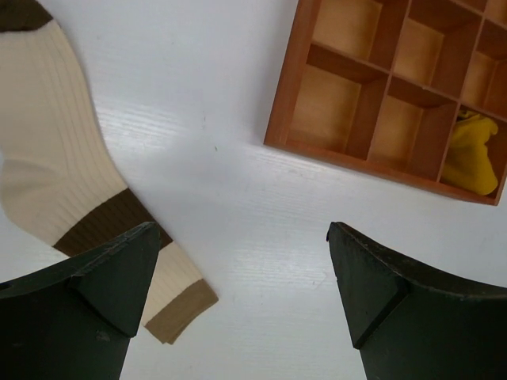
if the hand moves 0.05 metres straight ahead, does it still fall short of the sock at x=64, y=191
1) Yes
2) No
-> 1
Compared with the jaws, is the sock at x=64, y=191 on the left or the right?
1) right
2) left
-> 2
